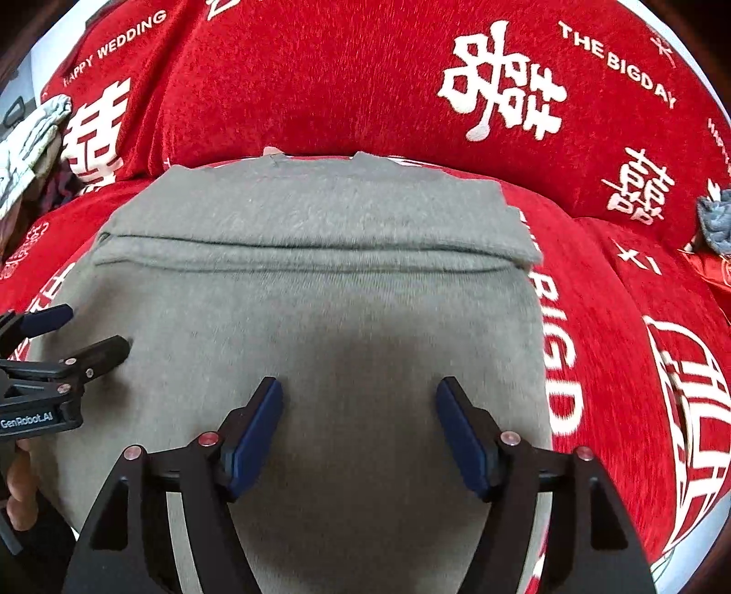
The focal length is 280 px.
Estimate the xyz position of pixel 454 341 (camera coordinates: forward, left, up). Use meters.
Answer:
(0.135, -0.048, -0.015)

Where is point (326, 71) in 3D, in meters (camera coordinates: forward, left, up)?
(0.271, 0.042, 0.320)

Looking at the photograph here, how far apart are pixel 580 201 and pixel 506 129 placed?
7.61 inches

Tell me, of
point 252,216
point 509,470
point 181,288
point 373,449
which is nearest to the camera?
point 509,470

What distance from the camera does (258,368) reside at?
0.13 m

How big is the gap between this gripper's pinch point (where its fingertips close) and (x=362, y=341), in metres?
0.02

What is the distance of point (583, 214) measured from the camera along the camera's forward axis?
35.7cm

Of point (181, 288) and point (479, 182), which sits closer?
point (181, 288)

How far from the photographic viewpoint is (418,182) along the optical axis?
26.1 cm

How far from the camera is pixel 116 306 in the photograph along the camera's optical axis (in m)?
0.15

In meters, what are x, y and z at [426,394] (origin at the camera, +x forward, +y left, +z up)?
(0.118, -0.030, -0.037)

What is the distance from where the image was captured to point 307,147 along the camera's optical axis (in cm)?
37.0

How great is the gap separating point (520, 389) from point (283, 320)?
0.12 m

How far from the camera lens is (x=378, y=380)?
12.3cm

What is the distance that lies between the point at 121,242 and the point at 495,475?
1.028ft

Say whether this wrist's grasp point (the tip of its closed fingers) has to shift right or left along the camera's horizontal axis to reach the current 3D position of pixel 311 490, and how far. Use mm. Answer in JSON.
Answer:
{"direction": "left", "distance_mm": 20}

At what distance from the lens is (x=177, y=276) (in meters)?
0.17

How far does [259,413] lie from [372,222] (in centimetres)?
13.4

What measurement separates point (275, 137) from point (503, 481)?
46.3cm

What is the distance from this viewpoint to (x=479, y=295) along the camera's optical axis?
0.15 m

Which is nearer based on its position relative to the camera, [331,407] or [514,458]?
[514,458]

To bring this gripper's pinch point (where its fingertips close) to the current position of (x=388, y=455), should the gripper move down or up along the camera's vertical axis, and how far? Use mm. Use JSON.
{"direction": "down", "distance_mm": 21}

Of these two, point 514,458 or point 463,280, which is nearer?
point 514,458

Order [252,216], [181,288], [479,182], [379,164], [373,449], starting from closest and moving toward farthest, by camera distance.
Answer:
[373,449] → [181,288] → [252,216] → [479,182] → [379,164]

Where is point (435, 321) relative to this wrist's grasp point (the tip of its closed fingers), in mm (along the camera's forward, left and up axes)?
(14, -39, 31)

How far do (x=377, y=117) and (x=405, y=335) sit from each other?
1.069ft

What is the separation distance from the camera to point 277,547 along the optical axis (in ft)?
0.26
